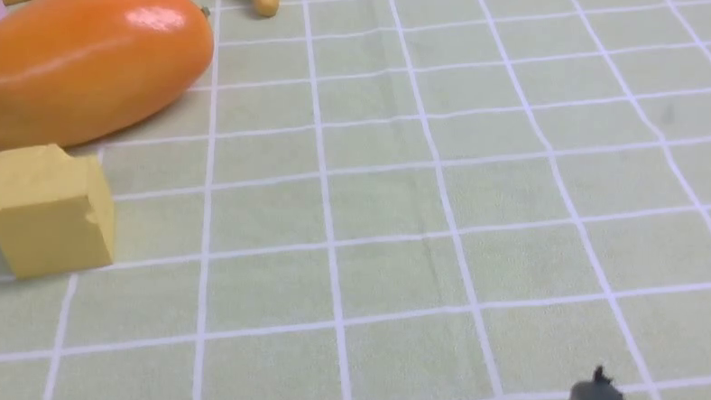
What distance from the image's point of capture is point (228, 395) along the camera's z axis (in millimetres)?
261

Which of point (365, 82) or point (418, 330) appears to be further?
point (365, 82)

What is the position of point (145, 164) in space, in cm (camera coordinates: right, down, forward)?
(-9.0, -1.5, 35.5)

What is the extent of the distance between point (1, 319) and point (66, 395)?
0.05 m

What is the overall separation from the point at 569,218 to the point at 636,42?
0.429 ft

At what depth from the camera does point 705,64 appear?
0.38 m

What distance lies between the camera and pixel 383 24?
16.90 inches

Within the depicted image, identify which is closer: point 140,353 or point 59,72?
point 140,353

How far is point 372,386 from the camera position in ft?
0.85

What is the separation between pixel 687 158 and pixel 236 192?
0.18 m

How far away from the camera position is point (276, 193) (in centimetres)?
33.4

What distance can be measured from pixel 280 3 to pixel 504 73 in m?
0.14

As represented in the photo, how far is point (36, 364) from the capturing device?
275 millimetres

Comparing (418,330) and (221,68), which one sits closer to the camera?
(418,330)

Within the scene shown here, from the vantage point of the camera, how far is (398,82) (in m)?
0.39

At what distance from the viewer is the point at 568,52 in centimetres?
39.7

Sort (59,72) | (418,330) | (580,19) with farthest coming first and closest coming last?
(580,19) → (59,72) → (418,330)

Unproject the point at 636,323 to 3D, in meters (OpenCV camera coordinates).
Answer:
(0.094, 0.041, 0.270)

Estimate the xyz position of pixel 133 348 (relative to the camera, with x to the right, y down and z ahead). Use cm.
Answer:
(-7.6, 5.1, 27.8)

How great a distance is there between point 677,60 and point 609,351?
0.590ft

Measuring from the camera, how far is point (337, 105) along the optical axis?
1.242 feet

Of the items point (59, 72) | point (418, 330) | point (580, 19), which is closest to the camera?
point (418, 330)
